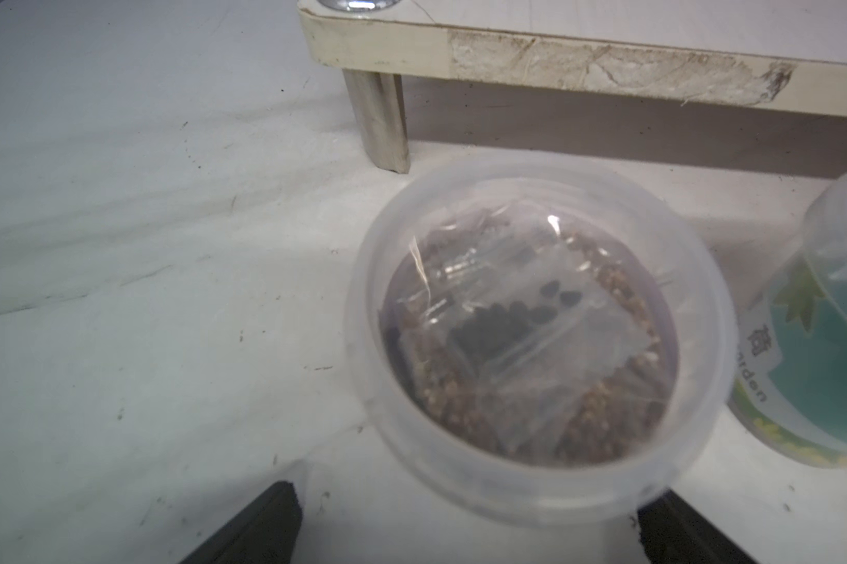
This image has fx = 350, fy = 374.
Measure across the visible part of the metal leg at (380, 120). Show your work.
Physical size ≈ 2.2 cm
Opposite edges: (357, 123), (404, 118)
Size in pixels = √((404 - 357)² + (123 - 118)²) = 47 px
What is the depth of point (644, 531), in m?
0.096
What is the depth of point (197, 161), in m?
0.174
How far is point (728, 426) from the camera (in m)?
0.116
